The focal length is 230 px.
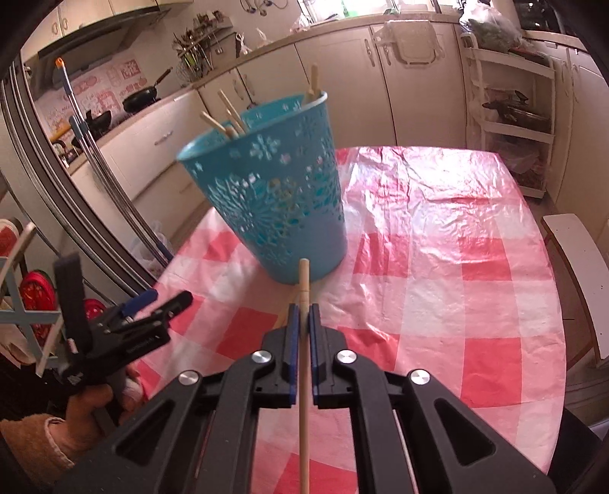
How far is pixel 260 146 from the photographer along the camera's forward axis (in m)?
0.126

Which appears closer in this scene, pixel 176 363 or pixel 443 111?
pixel 176 363

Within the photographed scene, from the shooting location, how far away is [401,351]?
6.16 inches

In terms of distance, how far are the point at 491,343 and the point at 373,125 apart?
3.690 feet

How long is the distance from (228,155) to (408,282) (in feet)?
0.583

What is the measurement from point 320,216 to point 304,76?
1097 mm

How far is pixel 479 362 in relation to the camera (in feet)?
0.406

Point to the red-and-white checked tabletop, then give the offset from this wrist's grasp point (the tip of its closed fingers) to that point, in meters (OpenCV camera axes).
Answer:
[437, 273], offset (0.122, -0.019, 0.062)

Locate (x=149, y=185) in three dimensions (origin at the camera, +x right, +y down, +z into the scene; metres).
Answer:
(-0.810, -0.364, 0.992)

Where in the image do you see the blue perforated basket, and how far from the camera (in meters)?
(274, 198), 0.155 meters

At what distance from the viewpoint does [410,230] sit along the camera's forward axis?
0.772ft

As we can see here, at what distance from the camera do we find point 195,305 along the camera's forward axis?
0.259 m

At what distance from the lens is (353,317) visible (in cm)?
19.1

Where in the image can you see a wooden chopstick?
(303, 342)

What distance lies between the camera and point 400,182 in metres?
0.296

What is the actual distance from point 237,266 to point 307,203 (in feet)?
0.501

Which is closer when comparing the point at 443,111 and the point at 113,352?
the point at 113,352

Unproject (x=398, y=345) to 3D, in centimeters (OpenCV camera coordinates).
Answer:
(7.3, 7.0, 16.1)

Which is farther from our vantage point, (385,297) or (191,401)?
(385,297)

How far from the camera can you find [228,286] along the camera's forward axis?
26.5 centimetres
